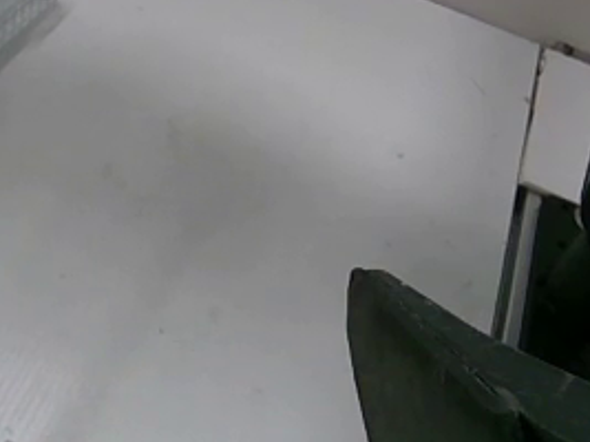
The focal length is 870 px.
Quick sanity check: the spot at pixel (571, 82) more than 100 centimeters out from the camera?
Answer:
no
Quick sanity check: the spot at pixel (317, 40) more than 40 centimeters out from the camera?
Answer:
yes
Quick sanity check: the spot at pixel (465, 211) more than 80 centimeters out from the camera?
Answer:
no
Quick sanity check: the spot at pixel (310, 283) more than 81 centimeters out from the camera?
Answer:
no
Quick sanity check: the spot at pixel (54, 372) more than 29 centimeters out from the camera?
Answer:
yes
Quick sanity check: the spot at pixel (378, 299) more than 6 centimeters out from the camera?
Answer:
yes
